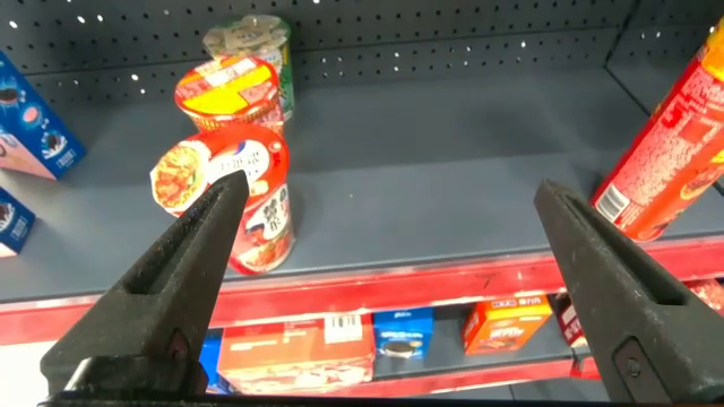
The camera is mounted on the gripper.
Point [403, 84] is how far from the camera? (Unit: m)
0.521 m

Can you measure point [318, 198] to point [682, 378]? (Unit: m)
0.342 m

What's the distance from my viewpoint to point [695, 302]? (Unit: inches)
3.1 in

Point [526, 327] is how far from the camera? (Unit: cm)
61.1 cm

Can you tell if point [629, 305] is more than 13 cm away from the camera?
no

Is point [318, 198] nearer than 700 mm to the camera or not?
yes

